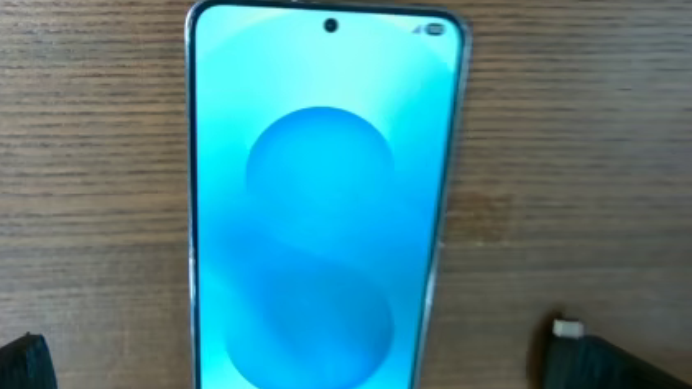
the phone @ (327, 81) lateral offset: right: 4 mm
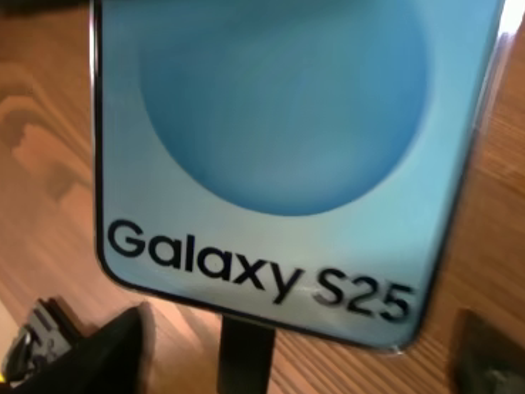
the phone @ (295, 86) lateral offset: left: 1 mm
